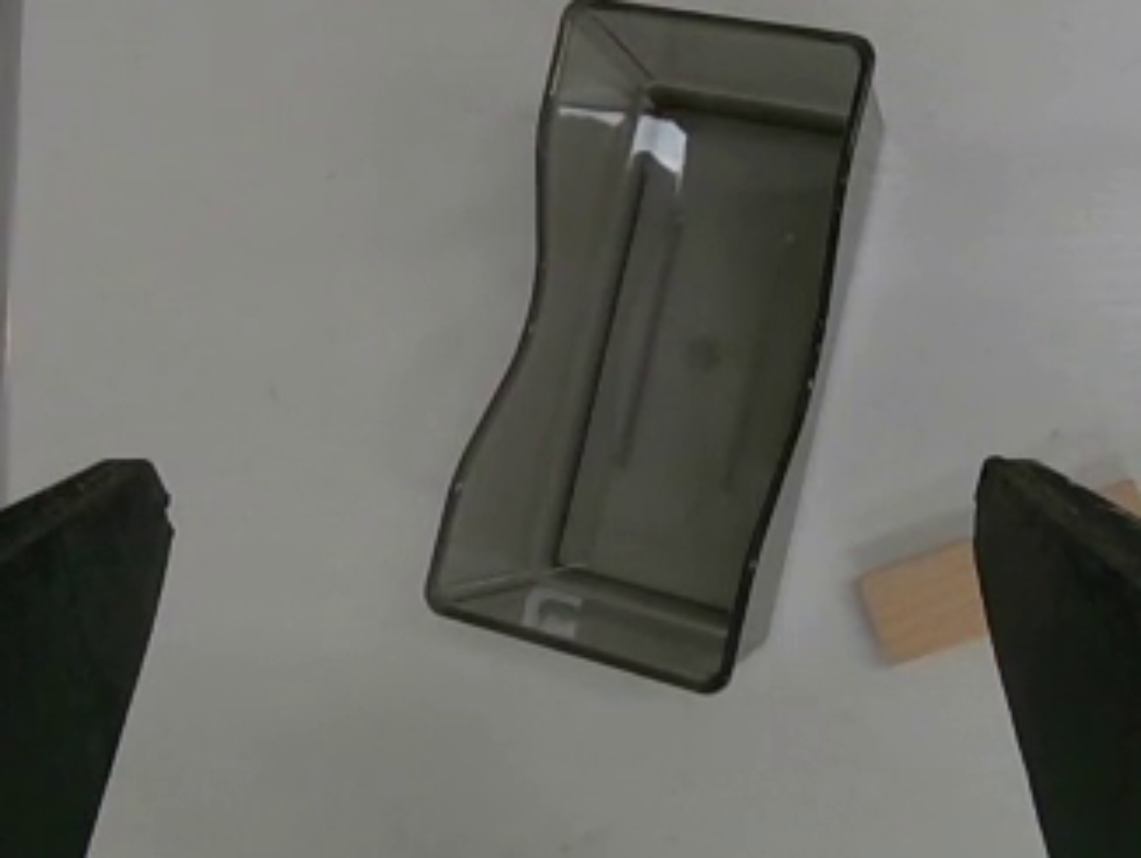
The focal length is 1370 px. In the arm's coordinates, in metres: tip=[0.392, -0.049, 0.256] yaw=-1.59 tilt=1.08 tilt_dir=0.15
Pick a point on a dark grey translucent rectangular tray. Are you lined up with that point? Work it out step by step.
Dark grey translucent rectangular tray: at (614, 530)
Going straight down, the gripper lands at: (846, 531)
Offset right in the image ≈ -0.066 m
Offset up in the image ≈ 0.001 m
Image right, in the arm's axes = (cos(yaw), sin(yaw)) = (cos(-1.59), sin(-1.59)) = (-0.019, -1.000)
Image up, in the arm's axes = (-sin(yaw), cos(yaw)) = (1.000, -0.019)
Move = offset right × image right + offset up × image up = -0.066 × (-0.019, -1.000) + 0.001 × (1.000, -0.019) = (0.002, 0.066) m
Goal = tip + move = (0.392, -0.049) + (0.002, 0.066) = (0.394, 0.017) m
Length of the move = √(0.002² + 0.066²) = 0.066 m
Lined up (within 0.02 m)? 0.066 ≥ 0.02, so no
